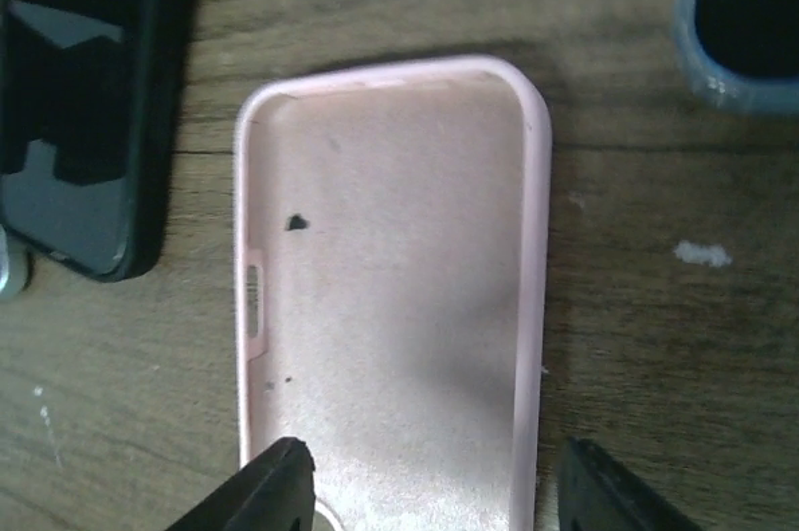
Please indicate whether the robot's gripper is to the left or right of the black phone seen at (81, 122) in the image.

right

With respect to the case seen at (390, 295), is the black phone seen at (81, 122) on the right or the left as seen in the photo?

left

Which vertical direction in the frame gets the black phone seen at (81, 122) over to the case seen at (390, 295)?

down

